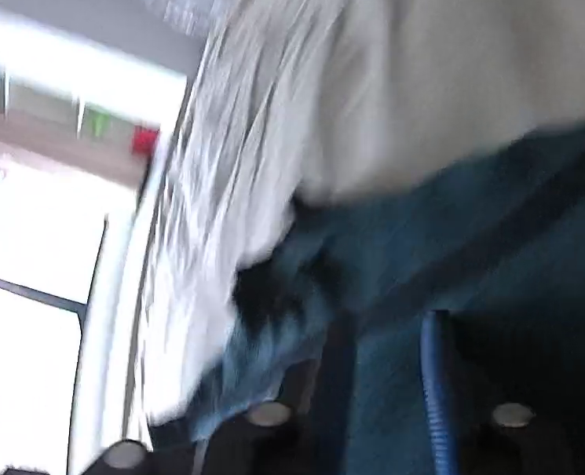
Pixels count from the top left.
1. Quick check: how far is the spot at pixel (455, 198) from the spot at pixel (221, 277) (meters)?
About 0.29m
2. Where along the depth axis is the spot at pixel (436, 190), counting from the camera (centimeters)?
About 15cm
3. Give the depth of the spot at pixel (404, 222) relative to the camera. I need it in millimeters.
About 157mm
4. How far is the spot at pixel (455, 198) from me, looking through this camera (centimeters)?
About 14cm
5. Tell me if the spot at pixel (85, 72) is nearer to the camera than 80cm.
No
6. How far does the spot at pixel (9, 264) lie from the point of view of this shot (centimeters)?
About 222cm
